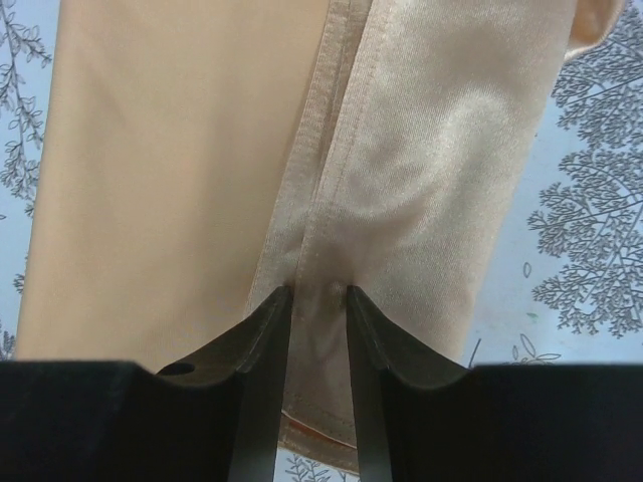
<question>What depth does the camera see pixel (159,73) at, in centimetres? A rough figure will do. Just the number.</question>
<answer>15</answer>
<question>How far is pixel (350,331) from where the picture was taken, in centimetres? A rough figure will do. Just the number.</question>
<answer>13</answer>
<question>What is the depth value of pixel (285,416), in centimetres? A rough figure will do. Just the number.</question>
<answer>16</answer>
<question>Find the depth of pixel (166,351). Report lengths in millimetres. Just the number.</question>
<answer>160</answer>
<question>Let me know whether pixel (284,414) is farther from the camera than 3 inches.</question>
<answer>Yes</answer>
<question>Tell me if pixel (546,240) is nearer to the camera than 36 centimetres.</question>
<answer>Yes</answer>
